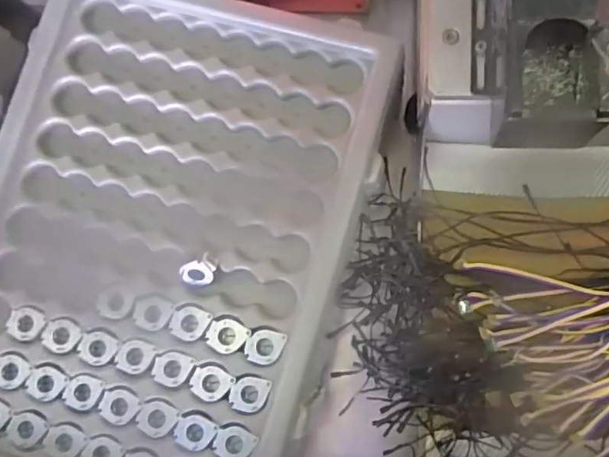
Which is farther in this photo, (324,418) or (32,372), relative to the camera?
(324,418)

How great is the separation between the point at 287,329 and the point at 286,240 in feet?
0.225

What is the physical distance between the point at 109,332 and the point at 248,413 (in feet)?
0.406

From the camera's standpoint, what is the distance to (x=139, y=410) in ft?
1.378

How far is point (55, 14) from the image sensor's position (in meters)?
0.470

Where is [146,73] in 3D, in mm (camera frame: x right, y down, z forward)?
(-126, -126, 465)

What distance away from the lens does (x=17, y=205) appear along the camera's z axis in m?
0.465

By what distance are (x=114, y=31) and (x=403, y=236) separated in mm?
293

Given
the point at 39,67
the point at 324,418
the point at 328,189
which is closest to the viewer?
the point at 328,189

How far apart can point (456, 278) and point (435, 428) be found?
0.119 m

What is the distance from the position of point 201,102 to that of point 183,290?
14.7cm

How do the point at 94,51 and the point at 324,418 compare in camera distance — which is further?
the point at 324,418

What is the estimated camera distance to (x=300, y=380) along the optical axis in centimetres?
39.1

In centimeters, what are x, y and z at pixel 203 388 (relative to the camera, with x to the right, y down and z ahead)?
(-7.2, 11.7, 41.3)

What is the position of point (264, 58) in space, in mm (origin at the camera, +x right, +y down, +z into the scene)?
(-30, -137, 452)

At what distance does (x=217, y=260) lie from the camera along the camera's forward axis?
0.424 meters

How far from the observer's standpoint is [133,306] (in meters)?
0.434

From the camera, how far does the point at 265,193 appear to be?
17.36 inches

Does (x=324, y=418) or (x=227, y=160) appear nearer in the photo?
(x=227, y=160)

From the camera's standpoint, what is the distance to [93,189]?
0.455 meters

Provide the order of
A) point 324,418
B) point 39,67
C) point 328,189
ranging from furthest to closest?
point 324,418
point 39,67
point 328,189

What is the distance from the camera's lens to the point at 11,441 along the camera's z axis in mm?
433

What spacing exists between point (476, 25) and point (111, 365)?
356 millimetres
